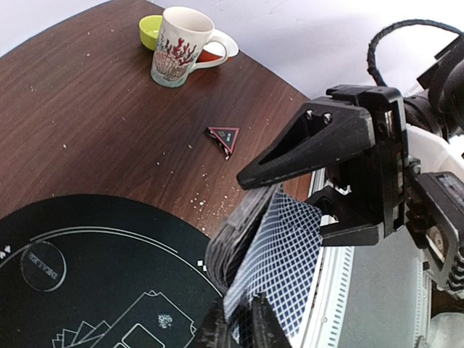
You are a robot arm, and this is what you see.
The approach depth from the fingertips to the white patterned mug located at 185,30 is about 330 mm.
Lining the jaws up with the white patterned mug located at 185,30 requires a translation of 89 mm to the left and 163 mm up.
